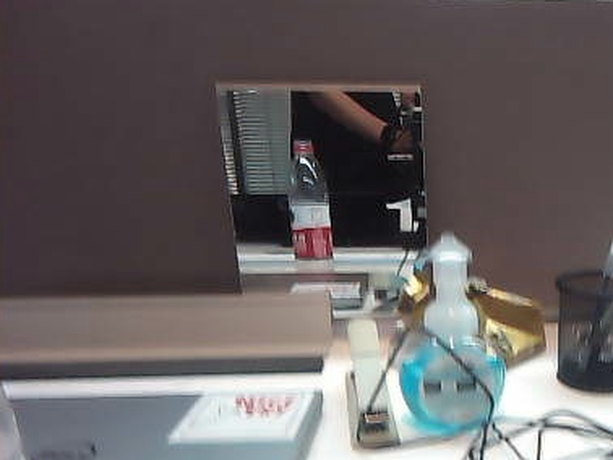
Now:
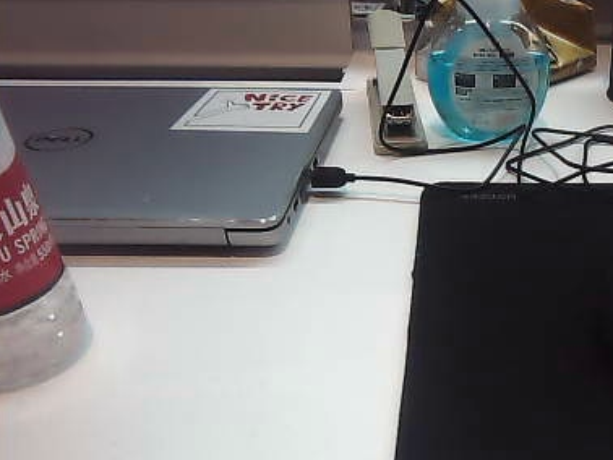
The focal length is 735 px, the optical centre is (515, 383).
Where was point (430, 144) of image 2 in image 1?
[402, 438]
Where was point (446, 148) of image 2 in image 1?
[416, 439]
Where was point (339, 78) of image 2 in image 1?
[320, 369]
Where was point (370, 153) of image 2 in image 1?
[347, 447]
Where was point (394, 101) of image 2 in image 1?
[372, 409]
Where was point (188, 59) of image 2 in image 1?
[183, 352]
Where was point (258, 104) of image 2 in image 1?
[248, 410]
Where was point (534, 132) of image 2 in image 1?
[493, 423]
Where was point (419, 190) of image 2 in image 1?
out of view
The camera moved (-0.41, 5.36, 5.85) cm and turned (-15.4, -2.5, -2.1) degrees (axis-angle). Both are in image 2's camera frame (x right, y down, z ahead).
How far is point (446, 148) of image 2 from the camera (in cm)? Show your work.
In image 1: (416, 439)
Lens distortion: small
Corrected for the turn = (416, 439) rotated by (15.4, 2.5, 2.1) degrees = (449, 237)
Shift in y = 237 - 148 = 89 px
Pixels from centre = 237 - 383 = -146 px
Depth = (focal length · move down - pixels from centre · move ahead) / shift = (735 · 5.36 - (-146) · 5.85) / 89 = (3939.6 - (-854.1)) / 89 = 4793.7 / 89 = 53.9 cm
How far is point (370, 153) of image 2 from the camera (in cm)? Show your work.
In image 1: (347, 447)
Lens distortion: small
Corrected for the turn = (347, 447) rotated by (15.4, 2.5, 2.1) degrees = (380, 242)
Shift in y = 242 - 153 = 89 px
Pixels from centre = 242 - 383 = -141 px
Depth = (focal length · move down - pixels from centre · move ahead) / shift = (735 · 5.36 - (-141) · 5.85) / 89 = (3939.6 - (-824.85)) / 89 = 4764.45 / 89 = 53.5 cm
